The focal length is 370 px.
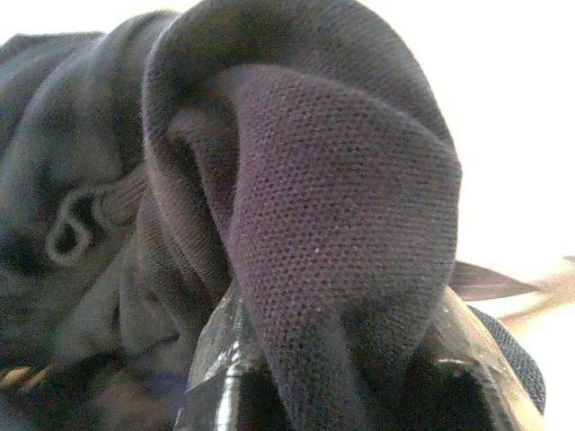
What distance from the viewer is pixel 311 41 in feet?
0.204

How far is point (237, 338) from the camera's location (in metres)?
0.061

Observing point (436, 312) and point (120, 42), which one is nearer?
point (436, 312)

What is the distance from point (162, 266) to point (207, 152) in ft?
0.131

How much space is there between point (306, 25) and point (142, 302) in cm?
8.4

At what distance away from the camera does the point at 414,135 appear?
57 mm

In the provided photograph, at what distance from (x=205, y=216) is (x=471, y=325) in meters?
0.054

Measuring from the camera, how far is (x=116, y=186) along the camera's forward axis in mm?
102

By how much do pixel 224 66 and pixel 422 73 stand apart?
0.118 feet

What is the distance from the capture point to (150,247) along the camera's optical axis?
3.63 inches

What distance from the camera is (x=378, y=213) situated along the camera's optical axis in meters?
0.055

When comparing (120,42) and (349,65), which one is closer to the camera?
(349,65)

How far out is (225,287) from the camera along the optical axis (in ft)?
0.281

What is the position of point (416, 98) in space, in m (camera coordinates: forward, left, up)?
(0.060, -0.021, 0.019)

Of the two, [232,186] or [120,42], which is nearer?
[232,186]

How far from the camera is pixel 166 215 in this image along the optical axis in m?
0.081

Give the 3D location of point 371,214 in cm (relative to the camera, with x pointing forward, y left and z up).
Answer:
(5.4, -1.2, 0.0)

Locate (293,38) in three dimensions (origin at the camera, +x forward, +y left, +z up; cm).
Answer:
(6.3, 0.0, 3.1)

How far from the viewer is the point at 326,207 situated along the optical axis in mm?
53
